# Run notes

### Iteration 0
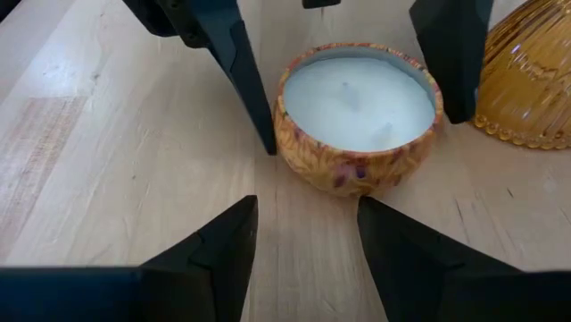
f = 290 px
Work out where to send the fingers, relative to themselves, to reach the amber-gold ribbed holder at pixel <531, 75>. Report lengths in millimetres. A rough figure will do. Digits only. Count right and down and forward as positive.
[96, -46, 34]

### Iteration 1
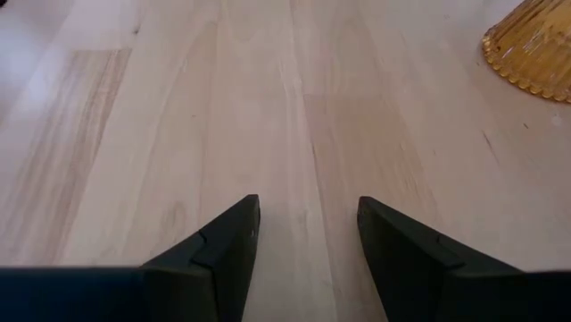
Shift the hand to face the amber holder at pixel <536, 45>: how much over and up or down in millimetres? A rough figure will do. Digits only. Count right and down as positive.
[119, -59]
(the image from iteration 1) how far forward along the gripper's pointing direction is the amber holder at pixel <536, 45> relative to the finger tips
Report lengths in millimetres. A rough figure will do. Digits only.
65
